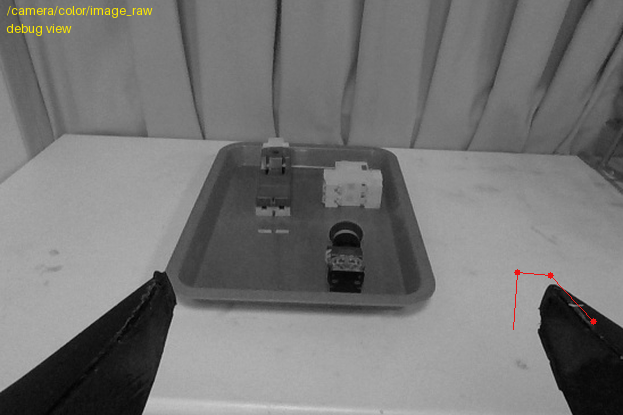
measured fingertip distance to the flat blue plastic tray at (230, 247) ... 0.442 metres
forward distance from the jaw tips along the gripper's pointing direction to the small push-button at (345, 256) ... 0.286 metres
